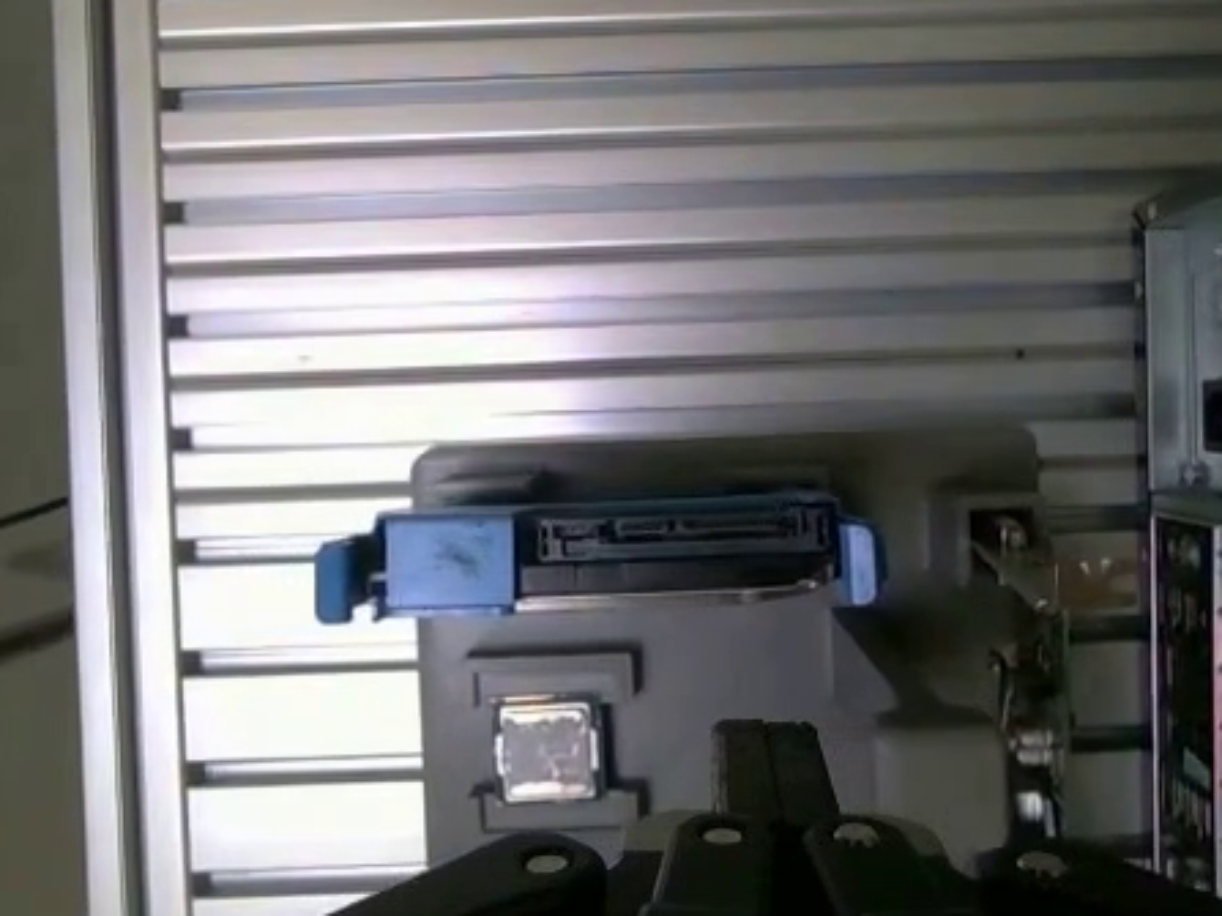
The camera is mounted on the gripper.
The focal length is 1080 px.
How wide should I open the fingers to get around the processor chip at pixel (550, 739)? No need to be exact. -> 3 centimeters
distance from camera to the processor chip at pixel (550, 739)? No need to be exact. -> It's 36 centimeters away.
